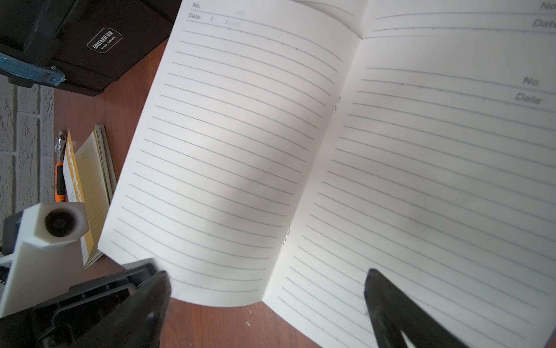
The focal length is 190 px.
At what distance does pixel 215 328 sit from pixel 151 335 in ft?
0.540

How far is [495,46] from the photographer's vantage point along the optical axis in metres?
0.112

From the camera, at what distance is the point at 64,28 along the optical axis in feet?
0.778

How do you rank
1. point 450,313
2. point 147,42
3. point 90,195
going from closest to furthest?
point 450,313, point 147,42, point 90,195

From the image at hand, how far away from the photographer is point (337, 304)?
151 mm

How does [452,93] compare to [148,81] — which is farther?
[148,81]

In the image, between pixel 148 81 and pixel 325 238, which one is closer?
pixel 325 238

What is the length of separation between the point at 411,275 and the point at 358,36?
16.3 centimetres

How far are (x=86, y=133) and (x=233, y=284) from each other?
0.482m

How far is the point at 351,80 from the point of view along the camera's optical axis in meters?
0.149

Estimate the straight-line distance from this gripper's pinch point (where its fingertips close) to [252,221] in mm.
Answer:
68

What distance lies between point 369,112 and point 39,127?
0.910 meters

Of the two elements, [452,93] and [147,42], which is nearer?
[452,93]

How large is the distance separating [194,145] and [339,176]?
0.118m

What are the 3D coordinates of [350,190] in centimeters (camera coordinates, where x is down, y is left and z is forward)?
(1.4, -6.2, 14.7)

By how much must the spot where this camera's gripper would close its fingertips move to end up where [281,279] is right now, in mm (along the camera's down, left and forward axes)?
(40, -11, 79)

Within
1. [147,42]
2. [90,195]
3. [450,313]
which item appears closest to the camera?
[450,313]

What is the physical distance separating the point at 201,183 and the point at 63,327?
0.112 metres

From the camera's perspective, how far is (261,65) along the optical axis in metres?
0.155

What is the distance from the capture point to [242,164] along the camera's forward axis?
154 mm

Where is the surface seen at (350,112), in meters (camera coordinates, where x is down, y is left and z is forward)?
(-0.041, -0.062, 0.149)

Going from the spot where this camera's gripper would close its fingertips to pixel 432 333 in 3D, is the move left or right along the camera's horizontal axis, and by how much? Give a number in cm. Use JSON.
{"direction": "right", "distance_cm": 5.0}

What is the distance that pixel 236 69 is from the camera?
0.157 meters

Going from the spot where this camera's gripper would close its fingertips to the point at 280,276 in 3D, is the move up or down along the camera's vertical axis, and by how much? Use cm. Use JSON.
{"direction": "down", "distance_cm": 3.8}

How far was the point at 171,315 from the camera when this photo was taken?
0.252 m

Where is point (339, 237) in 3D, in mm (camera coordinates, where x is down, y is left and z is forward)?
(48, -55, 150)

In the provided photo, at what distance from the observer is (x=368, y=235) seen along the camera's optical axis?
14.0cm
